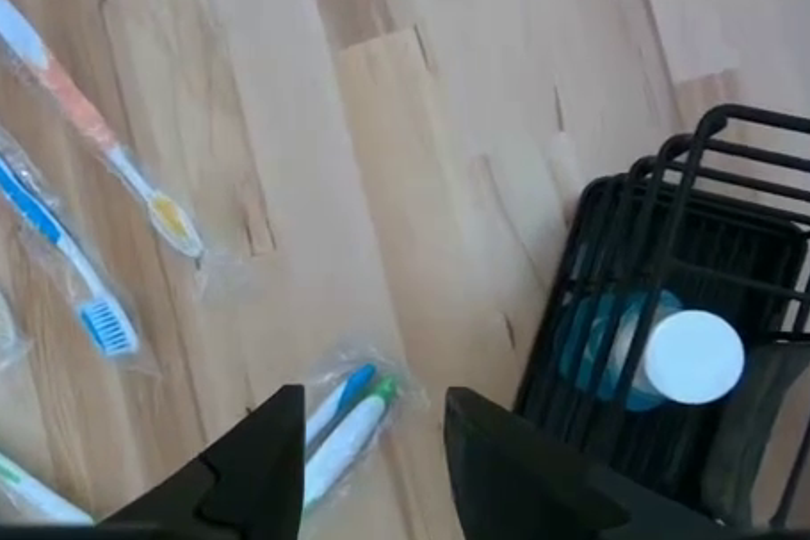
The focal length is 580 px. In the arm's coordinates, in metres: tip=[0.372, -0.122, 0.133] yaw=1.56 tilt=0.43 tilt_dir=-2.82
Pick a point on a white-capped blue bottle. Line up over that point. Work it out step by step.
White-capped blue bottle: at (668, 351)
Where the gripper would land: (395, 367)
Gap right in the image ≈ 0.068 m
Gap up in the image ≈ 0.010 m
Image right, in the arm's axes = (cos(yaw), sin(yaw)) = (cos(1.56), sin(1.56)) = (0.011, 1.000)
Image up, in the arm's axes = (-sin(yaw), cos(yaw)) = (-1.000, 0.011)
Move = gap right × image right + gap up × image up = 0.068 × (0.011, 1.000) + 0.010 × (-1.000, 0.011) = (-0.009, 0.068) m
Goal = tip + move = (0.372, -0.122) + (-0.009, 0.068) = (0.363, -0.054) m
Length of the move = √((-0.009)² + 0.068²) = 0.069 m
Lined up to begin with (within 0.02 m)? 0.069 ≥ 0.02, so no
